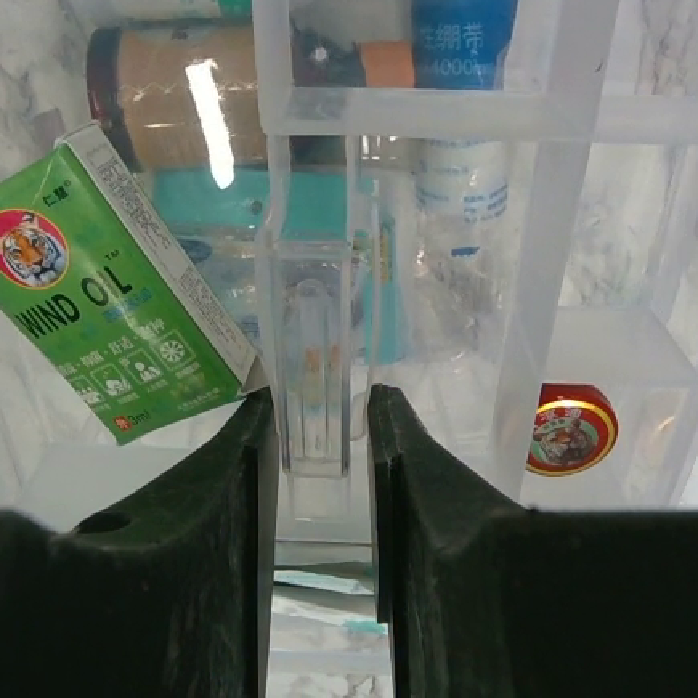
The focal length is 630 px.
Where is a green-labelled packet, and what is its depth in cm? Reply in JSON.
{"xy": [66, 244], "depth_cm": 11.1}
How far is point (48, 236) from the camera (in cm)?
11.0
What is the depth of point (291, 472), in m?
0.132
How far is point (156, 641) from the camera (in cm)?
5.7
